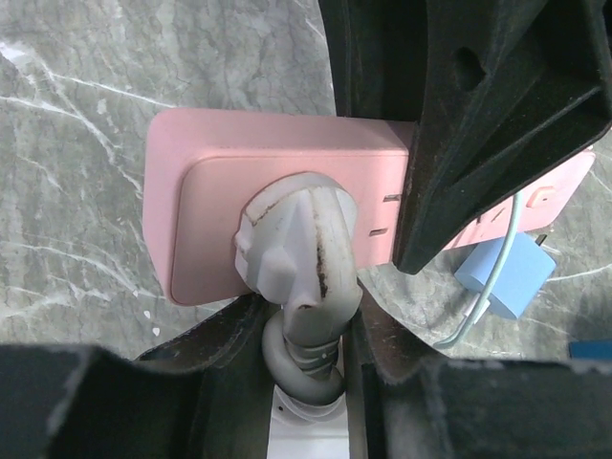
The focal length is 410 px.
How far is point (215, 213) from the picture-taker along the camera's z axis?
0.302 feet

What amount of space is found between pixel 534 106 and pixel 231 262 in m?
0.09

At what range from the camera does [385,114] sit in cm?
13.7

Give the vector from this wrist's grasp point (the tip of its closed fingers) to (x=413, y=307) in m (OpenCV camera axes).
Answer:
(0.064, 0.030, 0.103)

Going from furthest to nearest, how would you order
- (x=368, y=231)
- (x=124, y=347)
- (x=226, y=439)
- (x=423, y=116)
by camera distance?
(x=124, y=347) > (x=368, y=231) > (x=423, y=116) > (x=226, y=439)

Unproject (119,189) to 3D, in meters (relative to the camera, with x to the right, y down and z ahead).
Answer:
(-0.106, -0.023, 0.241)

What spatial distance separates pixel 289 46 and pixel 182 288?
20.5cm

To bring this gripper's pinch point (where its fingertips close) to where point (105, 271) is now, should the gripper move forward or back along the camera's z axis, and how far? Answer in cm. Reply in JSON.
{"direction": "forward", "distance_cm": 8.7}

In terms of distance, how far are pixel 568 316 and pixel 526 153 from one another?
0.627ft

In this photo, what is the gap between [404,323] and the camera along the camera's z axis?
0.25 m

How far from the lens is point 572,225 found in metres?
0.27

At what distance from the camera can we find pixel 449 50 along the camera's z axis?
0.277 ft

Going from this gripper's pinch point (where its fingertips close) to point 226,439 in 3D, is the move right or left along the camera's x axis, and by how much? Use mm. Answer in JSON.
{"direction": "left", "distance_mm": 17}

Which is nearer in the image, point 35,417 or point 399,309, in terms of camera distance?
point 35,417

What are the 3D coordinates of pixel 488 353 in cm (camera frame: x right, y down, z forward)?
(11.6, 7.8, 25.3)

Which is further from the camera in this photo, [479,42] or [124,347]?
[124,347]

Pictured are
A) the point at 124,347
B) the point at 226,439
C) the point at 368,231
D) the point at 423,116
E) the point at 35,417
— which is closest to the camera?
the point at 35,417

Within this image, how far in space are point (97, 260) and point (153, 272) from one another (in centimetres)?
3.1

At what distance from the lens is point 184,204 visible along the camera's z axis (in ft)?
0.29

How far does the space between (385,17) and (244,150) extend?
66 mm

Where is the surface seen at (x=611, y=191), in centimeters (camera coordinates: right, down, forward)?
(21.4, -2.7, 27.4)

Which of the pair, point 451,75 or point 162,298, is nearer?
point 451,75

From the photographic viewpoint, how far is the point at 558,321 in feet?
0.86

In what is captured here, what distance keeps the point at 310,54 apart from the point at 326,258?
0.682 ft

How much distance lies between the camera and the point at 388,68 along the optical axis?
0.13 metres

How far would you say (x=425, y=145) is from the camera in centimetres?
10.5

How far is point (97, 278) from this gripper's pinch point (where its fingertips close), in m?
0.15
